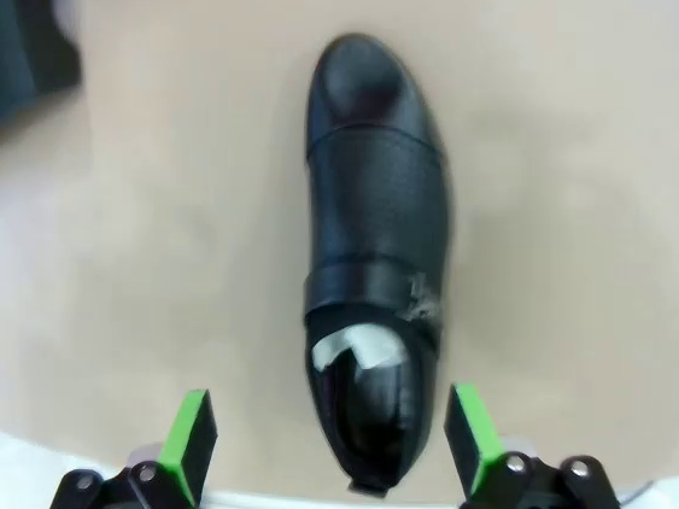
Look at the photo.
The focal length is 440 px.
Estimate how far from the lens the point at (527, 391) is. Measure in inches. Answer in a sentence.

Seen from the camera, the point at (527, 391) lies at a depth of 12 inches.

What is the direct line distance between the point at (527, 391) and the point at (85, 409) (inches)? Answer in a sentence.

As the crow flies, the point at (527, 391) to the point at (85, 409) is 18 inches.

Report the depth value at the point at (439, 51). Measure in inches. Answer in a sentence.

Seen from the camera, the point at (439, 51) lies at a depth of 10 inches.

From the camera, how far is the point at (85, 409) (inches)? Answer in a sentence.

The camera is separated from the point at (85, 409) by 17 inches.

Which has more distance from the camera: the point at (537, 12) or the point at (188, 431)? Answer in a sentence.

Ranking the point at (188, 431) and the point at (537, 12) by depth, the farther comes out as the point at (537, 12).

